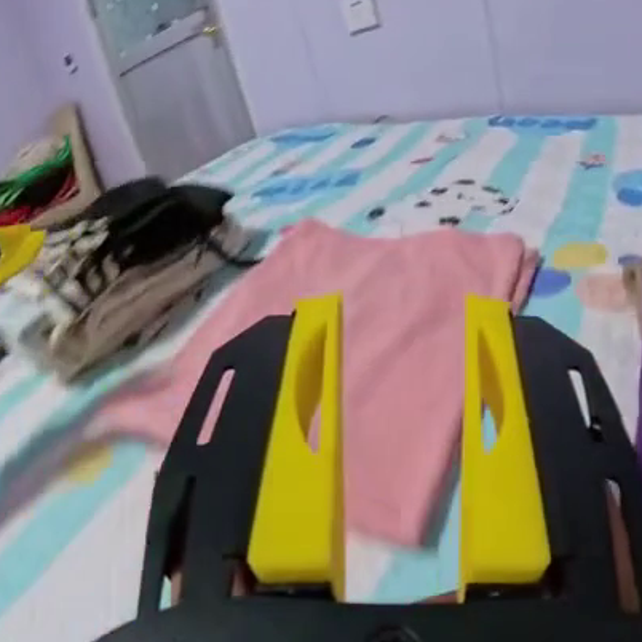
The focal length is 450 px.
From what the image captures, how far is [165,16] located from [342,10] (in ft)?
2.384

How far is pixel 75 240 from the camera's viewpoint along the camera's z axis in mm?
381

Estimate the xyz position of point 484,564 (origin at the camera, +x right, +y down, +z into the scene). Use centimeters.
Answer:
(2.3, 3.6, 5.8)

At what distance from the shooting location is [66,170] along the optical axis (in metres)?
1.900

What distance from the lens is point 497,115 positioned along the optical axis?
2.787 feet

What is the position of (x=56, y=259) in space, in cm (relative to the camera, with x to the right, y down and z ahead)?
(-24.6, -5.3, 38.2)

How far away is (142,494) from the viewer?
0.284 m

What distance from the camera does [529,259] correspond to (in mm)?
365

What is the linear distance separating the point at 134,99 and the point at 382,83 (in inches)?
45.12

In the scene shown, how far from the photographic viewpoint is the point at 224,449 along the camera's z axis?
80 mm

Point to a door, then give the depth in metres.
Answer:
[162,2], 1.241 metres

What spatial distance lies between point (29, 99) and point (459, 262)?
2566mm

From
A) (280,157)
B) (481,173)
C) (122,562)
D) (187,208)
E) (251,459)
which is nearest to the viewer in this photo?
(251,459)

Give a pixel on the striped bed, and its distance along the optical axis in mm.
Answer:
[593, 162], 519 mm

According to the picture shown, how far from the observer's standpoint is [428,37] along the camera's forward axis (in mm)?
837

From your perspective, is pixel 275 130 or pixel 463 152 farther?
pixel 275 130

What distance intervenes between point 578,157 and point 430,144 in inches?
11.39

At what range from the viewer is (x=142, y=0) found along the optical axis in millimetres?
1287

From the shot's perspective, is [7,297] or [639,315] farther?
[7,297]
